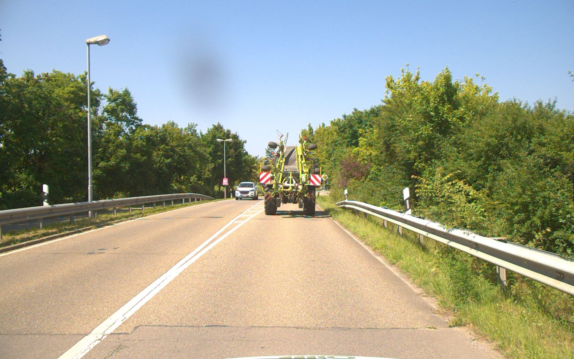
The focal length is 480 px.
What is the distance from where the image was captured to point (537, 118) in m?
10.3

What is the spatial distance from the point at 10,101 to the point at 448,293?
2173cm

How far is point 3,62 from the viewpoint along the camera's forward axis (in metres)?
18.7

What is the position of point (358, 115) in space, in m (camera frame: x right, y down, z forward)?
(6.77, -5.93, 49.31)

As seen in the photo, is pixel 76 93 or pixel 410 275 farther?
pixel 76 93

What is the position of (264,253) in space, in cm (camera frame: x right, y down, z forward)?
(-56, 149, 979)

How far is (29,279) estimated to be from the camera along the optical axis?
694 cm

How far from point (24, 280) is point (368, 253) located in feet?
20.3

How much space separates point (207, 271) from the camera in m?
7.73

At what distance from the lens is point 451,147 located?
13223 millimetres

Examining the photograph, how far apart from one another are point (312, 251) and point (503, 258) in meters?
5.02

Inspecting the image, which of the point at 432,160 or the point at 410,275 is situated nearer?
the point at 410,275

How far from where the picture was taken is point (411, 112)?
1691cm

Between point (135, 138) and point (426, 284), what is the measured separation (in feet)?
118

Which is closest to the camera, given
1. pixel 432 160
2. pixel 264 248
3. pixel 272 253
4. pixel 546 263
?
pixel 546 263

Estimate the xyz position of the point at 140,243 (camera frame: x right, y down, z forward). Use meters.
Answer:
(-3.51, 1.49, 11.21)

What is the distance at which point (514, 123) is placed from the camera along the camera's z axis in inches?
402

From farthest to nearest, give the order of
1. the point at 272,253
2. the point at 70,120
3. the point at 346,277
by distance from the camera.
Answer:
the point at 70,120
the point at 272,253
the point at 346,277

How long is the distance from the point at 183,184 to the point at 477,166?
4982cm

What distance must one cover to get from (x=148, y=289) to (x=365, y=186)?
25.8 meters

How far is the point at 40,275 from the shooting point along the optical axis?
721 cm

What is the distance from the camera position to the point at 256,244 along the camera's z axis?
11150mm

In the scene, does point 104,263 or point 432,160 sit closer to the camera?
point 104,263
